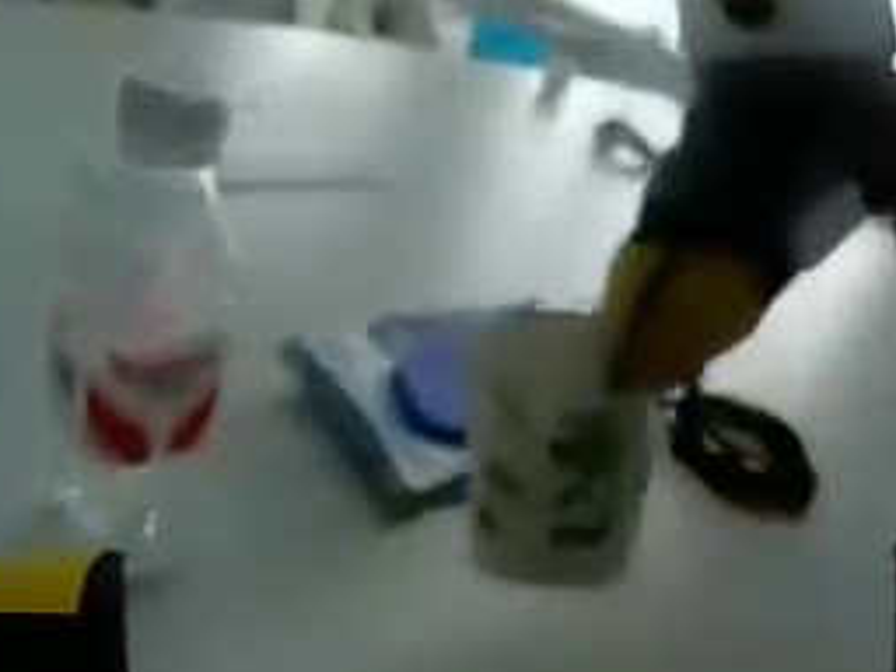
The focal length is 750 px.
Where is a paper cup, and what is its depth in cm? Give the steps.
Pixel: (558, 446)
Endpoints: (470, 448), (649, 448)
Size in the image = 649 - 470 = 179 px
Real size ~ 5.2 cm
Depth = focal length * real size / size in the image = 750 * 5.2 / 179 = 21.8 cm
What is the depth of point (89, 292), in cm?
18.9
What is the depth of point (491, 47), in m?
2.067
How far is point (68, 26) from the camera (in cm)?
80.6
